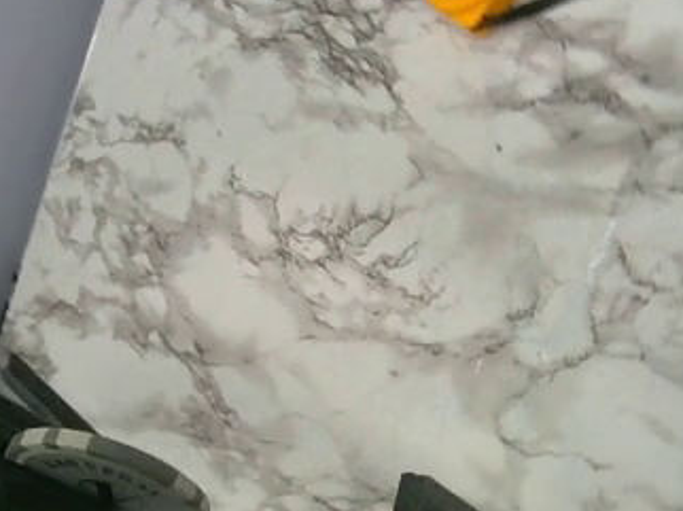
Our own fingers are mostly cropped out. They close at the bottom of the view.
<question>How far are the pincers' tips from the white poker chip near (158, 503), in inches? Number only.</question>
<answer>0.4</answer>
